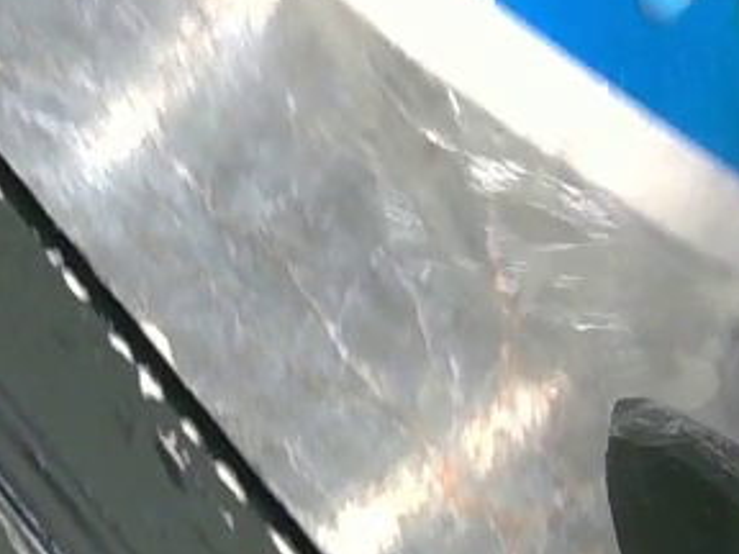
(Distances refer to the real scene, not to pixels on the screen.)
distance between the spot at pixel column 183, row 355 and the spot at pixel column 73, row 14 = 9.2 centimeters
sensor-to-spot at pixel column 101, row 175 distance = 28.5 centimeters
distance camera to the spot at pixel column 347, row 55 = 26.3 centimeters
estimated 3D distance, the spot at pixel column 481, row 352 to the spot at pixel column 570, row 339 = 2.1 centimeters
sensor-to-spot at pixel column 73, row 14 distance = 27.9 centimeters
